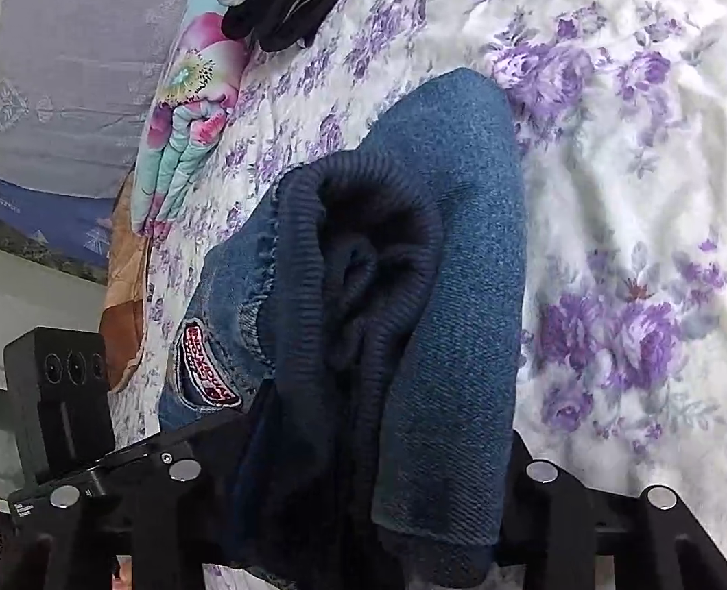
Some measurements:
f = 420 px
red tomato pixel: not in frame
farther item, pixel (315, 310) vs pixel (350, 94): pixel (350, 94)
pixel (110, 355) depth (metres): 0.854
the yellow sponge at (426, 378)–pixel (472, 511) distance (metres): no yellow sponge in this image
